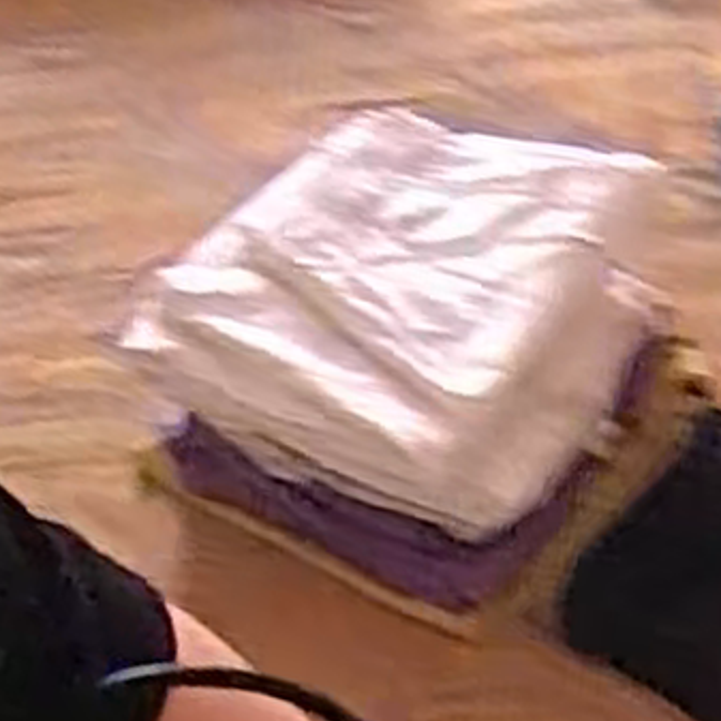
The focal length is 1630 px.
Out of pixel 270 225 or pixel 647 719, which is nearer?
pixel 647 719

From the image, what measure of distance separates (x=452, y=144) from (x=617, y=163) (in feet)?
0.42

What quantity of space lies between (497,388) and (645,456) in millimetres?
170

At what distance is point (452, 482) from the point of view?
1009mm

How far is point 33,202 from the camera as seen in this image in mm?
1444

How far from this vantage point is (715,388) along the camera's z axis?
1.17m

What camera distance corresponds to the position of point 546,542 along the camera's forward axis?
3.494ft

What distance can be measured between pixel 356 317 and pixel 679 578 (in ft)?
0.88

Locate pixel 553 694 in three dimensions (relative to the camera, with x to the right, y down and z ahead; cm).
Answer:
(12.2, 21.0, 103.7)

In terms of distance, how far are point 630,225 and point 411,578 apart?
1.396ft

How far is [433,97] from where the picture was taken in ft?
4.86

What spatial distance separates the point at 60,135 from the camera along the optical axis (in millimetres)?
1488

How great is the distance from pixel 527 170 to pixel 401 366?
19.9 centimetres

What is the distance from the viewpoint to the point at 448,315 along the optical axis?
1.06 metres

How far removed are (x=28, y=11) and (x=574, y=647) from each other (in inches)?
37.04

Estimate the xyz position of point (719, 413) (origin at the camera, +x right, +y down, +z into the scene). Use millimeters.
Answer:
(255, 38, 1153)

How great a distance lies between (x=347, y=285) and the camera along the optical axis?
3.567 ft

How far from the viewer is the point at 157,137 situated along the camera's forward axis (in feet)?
4.90

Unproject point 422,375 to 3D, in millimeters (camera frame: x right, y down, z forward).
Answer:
(40, 9, 1038)
